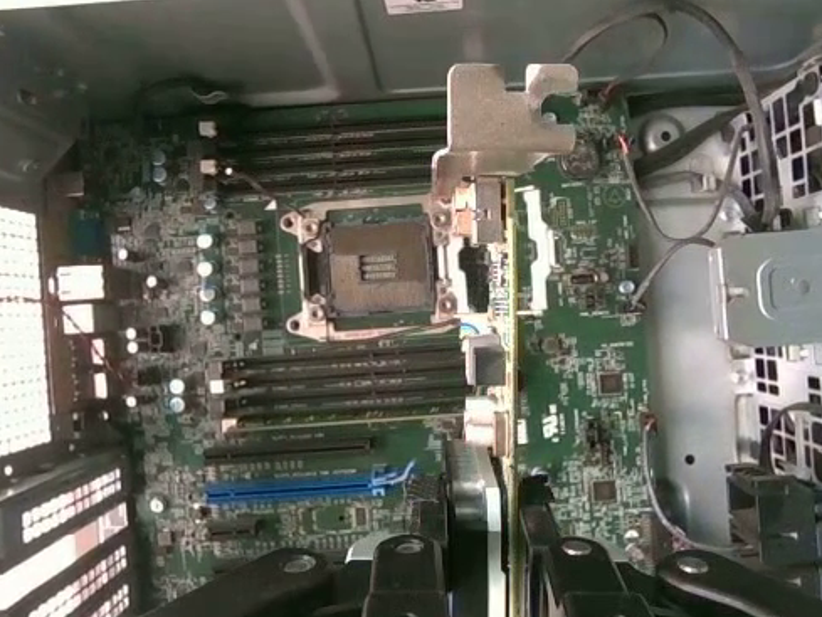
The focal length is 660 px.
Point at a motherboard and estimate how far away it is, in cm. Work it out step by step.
Position in the image: (306, 305)
Edge pixels: (121, 361), (637, 321)
Size in the image = sqrt((637 - 121)^2 + (361 - 321)^2) = 518 px
Actual size: about 28.1 cm
Distance from the camera = focal length * actual size / size in the image = 660 * 28.1 / 518 = 35.8 cm
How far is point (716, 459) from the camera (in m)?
0.38
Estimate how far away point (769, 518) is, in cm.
28.8
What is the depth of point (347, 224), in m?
0.36
